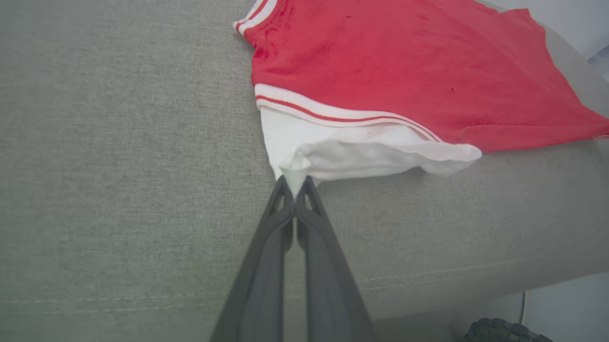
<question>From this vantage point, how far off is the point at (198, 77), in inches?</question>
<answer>6.9 inches</answer>
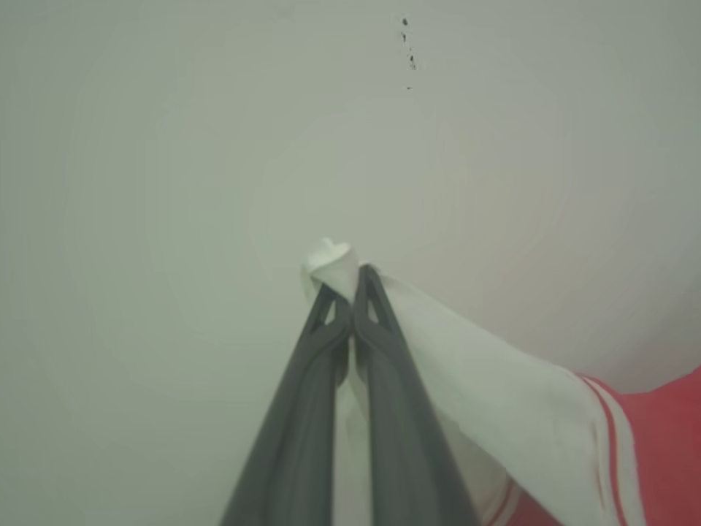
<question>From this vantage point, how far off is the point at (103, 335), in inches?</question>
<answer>10.7 inches</answer>
